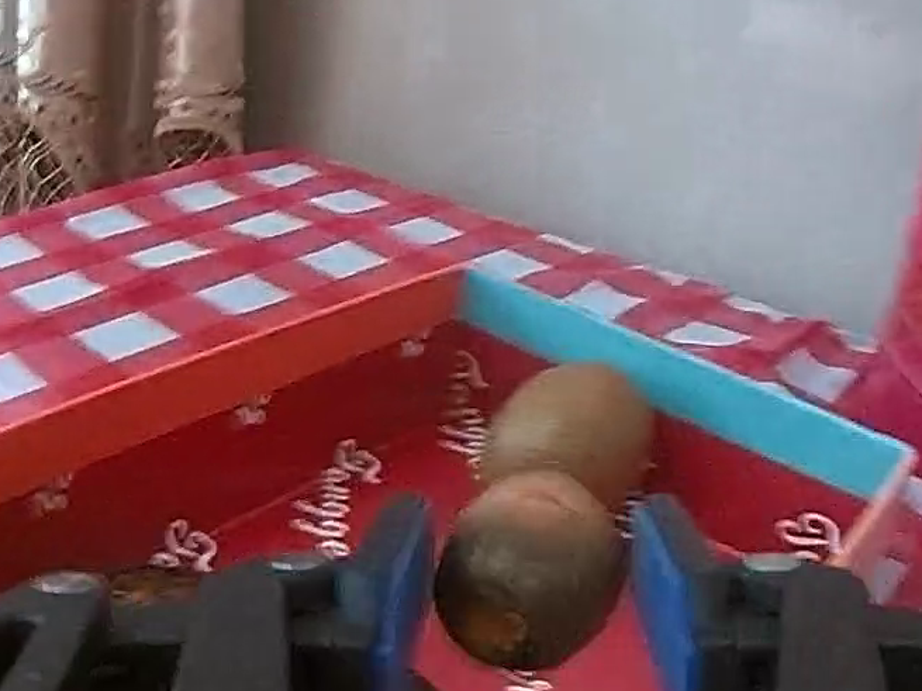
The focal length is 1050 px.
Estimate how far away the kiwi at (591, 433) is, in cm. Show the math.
Actual size ≈ 4.4 cm
Edges: (497, 413), (650, 446)
Apparent size = √((650 − 497)² + (446 − 413)²) = 157 px
Distance from the camera = focal length × actual size / apparent size = 1050 × 4.4 / 157 = 29.4 cm
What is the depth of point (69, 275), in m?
0.440
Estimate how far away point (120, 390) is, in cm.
25.2
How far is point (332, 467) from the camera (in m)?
0.327
